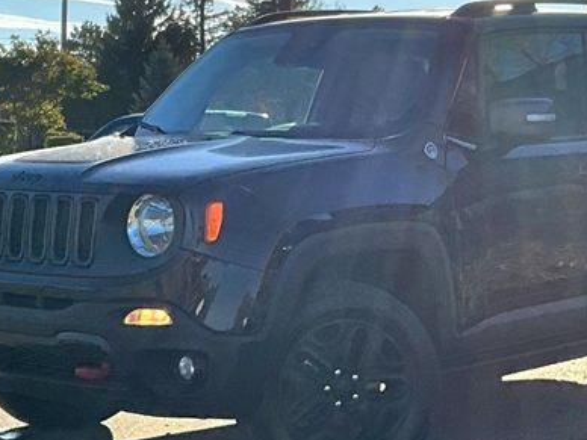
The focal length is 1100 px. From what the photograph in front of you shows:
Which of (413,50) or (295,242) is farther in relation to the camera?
(413,50)

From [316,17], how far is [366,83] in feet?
2.42

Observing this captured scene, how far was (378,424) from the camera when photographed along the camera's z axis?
459 centimetres

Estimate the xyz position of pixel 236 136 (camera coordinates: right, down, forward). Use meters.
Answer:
(-0.26, -0.38, 5.07)

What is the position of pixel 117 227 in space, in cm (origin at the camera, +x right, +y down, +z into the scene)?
(-67, 3, 423)

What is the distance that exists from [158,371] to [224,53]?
234 cm

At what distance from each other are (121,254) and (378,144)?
1249mm

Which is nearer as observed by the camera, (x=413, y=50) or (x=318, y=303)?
(x=318, y=303)

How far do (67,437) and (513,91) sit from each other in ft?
9.25

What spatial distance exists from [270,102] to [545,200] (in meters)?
1.40

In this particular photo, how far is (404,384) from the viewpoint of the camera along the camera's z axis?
15.1 feet

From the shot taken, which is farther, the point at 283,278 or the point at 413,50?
the point at 413,50

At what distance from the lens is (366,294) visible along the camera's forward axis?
14.8ft

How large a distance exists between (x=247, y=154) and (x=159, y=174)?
16.5 inches

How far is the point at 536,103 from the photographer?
4.99 m

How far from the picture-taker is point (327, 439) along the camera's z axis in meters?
4.48

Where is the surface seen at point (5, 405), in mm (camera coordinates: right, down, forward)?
(-1442, 933, 5568)

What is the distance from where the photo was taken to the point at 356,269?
461 cm

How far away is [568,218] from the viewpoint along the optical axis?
207 inches

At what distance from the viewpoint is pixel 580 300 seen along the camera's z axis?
5.35 m

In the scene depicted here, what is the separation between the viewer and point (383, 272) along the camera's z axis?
4.67 meters
